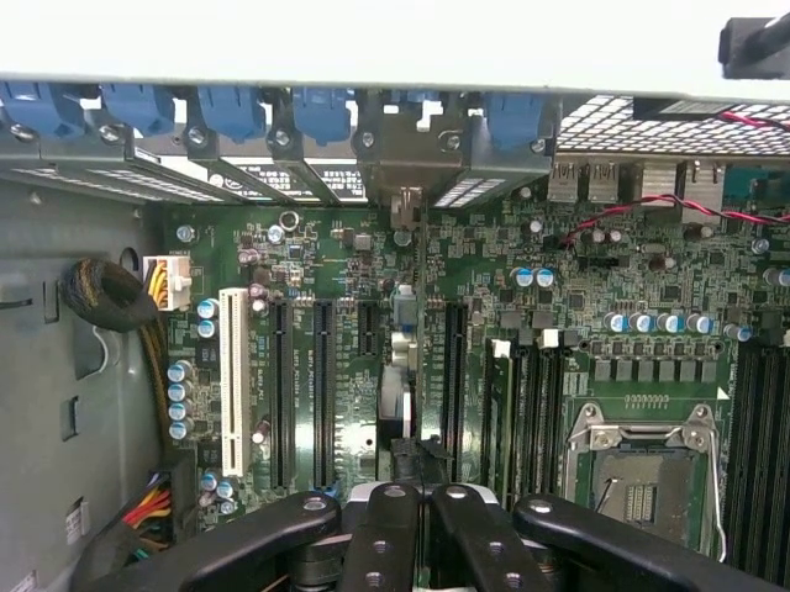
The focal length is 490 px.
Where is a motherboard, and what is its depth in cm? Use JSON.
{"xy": [569, 366], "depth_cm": 23.3}
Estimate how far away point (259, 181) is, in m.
0.160
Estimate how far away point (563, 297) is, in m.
0.230
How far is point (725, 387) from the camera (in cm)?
23.6
